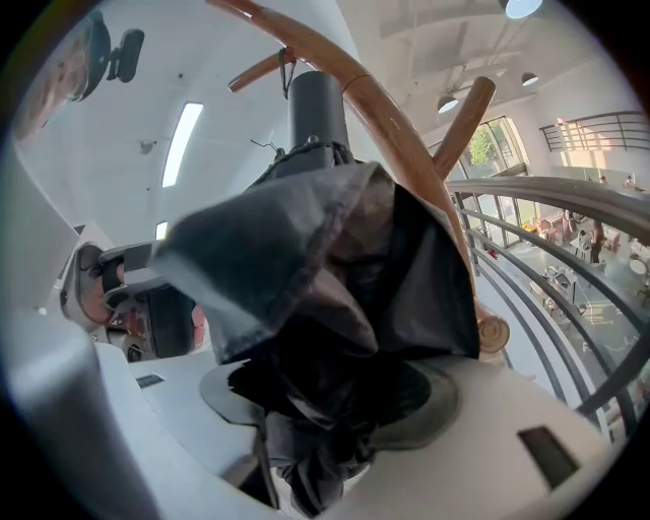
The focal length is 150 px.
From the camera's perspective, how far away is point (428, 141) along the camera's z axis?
3298mm

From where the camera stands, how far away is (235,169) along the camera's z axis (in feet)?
7.31

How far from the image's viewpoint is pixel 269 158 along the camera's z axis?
2007 mm

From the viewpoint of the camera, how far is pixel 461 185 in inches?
31.95

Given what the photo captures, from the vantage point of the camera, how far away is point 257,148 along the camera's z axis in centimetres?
197.9

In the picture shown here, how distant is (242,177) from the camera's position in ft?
7.53

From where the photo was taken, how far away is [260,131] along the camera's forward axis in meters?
1.81
